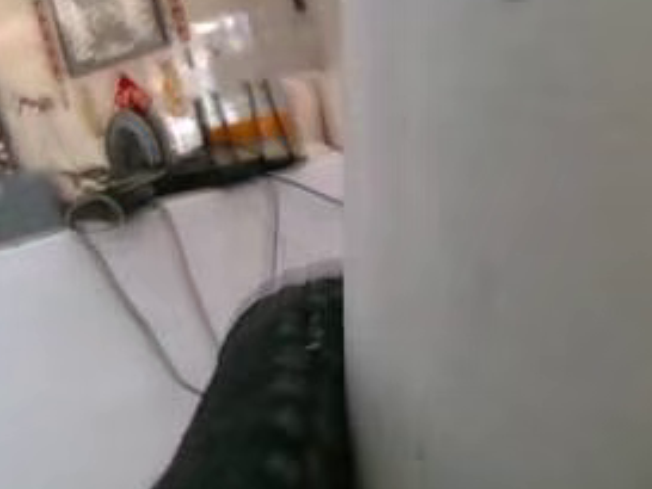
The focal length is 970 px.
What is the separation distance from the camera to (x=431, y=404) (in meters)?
0.069

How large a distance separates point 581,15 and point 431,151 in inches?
0.54

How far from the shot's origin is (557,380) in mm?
66

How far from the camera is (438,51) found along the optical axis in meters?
0.067

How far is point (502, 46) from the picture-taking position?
65 millimetres

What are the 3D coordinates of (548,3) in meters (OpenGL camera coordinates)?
(0.015, 0.016, -0.064)

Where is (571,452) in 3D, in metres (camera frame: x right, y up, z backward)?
(0.017, -0.015, -0.066)

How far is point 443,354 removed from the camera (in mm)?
69

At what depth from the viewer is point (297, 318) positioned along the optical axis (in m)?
0.079

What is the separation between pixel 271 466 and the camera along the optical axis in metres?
0.065

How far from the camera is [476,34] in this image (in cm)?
6.6

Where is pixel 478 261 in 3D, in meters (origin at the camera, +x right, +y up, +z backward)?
(0.011, -0.001, -0.067)

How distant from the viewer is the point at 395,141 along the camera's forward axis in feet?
0.230
